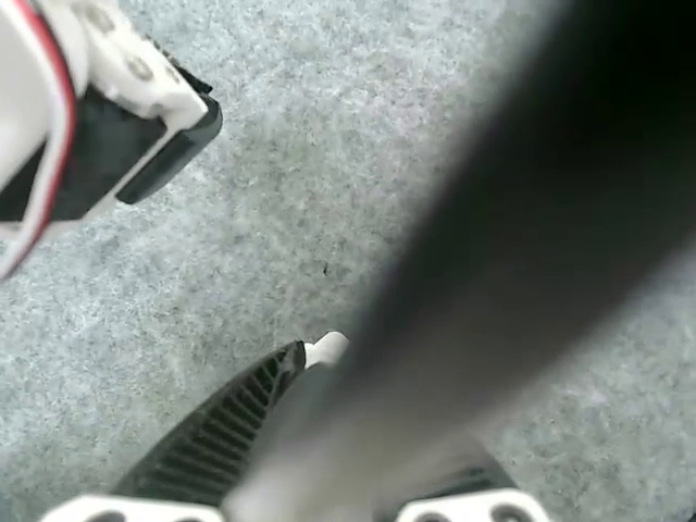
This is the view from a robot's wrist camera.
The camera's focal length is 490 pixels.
Query: How far from the camera would you say the surface at [214, 422] is? (in cm) Tell me briefly.
Result: Somewhere near 9.3 cm.
Query: How far from the camera would you say the surface at [280, 246] is? (in cm) Tell me briefly.
Result: Somewhere near 19.3 cm.
Query: How far from the camera would you say the surface at [636, 351] is? (in cm) Tell me briefly.
Result: Somewhere near 18.2 cm.
Query: How far from the camera would you say the surface at [289, 188] is? (in cm) Tell me briefly.
Result: Somewhere near 19.9 cm.
Query: How far from the camera would you say the surface at [210, 286] is? (in cm) Tell me briefly.
Result: Somewhere near 19.0 cm.
Query: How far from the camera would you say the surface at [239, 72] is? (in cm) Tell me briefly.
Result: Somewhere near 20.9 cm.
Query: What's the depth to the surface at [215, 506]? (in cm) Tell me briefly.
Result: 7.7 cm, roughly.
